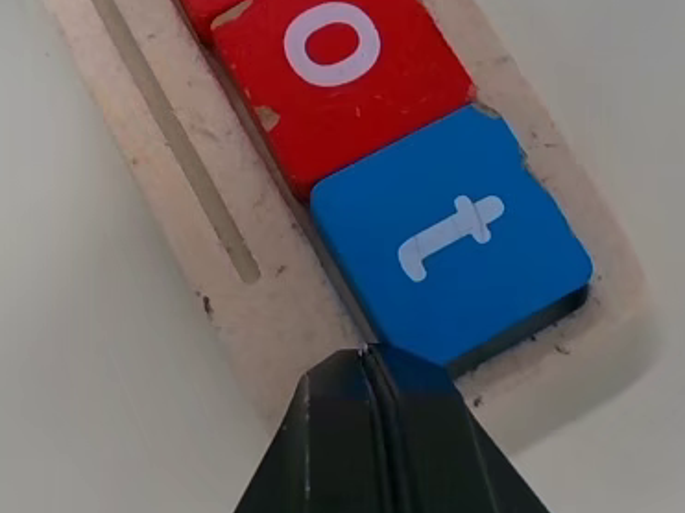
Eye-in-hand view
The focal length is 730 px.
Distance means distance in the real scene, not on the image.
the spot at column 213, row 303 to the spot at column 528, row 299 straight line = 2 in
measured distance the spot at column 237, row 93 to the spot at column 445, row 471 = 3 in
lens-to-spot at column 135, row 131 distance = 4 in
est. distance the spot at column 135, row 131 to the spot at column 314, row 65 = 1 in
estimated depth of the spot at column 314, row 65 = 4 in
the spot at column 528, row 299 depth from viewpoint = 4 in
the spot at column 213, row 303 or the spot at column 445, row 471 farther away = the spot at column 213, row 303
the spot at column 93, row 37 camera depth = 5 in
